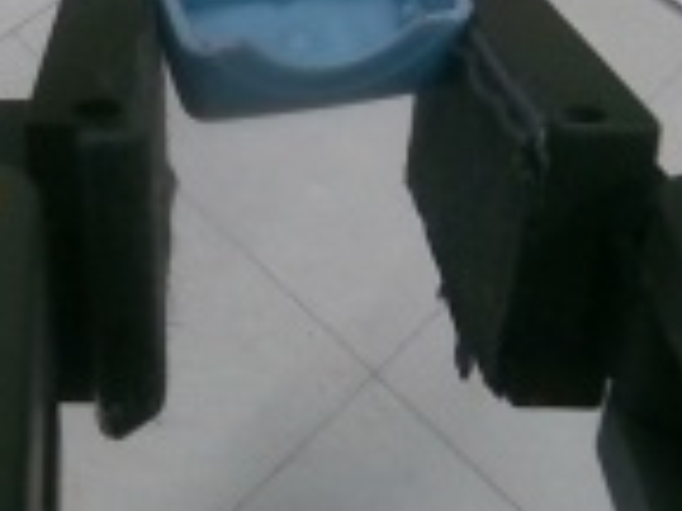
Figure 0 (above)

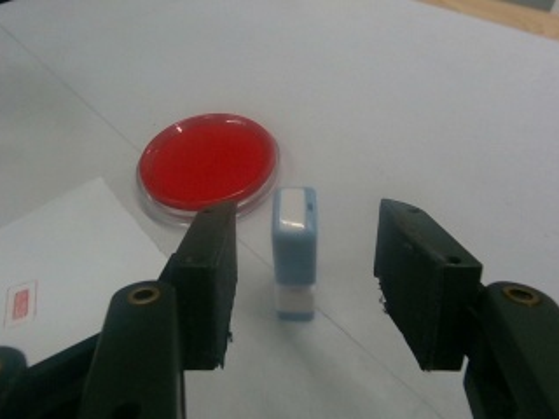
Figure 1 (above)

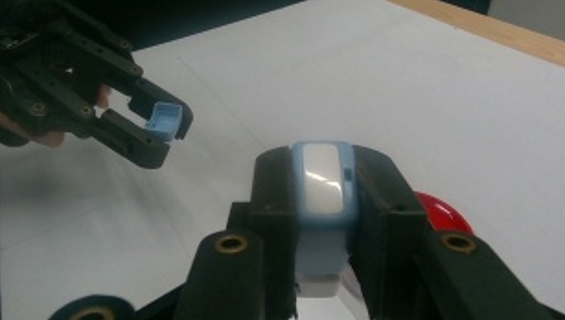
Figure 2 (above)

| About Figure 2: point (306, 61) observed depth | 43.6 centimetres. |
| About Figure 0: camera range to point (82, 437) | 15.3 centimetres. |
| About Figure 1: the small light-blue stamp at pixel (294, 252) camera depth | 12.5 centimetres. |
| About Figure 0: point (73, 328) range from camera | 8.6 centimetres. |
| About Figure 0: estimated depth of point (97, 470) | 15.1 centimetres. |
